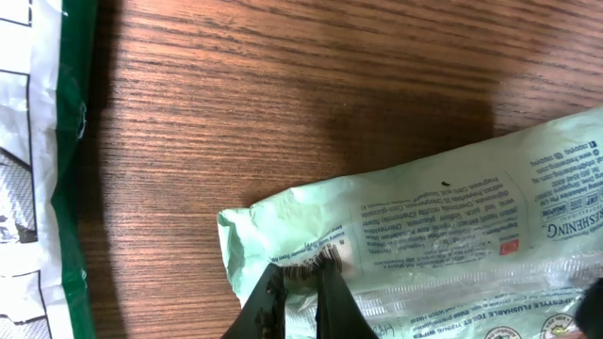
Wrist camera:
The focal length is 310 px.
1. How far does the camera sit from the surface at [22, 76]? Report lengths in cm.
That's 6.3 centimetres.
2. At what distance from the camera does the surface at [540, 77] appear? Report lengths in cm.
Roughly 10.7 centimetres from the viewpoint.
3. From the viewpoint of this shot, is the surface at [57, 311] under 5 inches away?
Yes.
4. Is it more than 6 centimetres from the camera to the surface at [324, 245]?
Yes.
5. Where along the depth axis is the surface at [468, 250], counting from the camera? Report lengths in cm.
About 9.3 centimetres.
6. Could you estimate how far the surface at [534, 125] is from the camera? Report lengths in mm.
I'd estimate 110 millimetres.
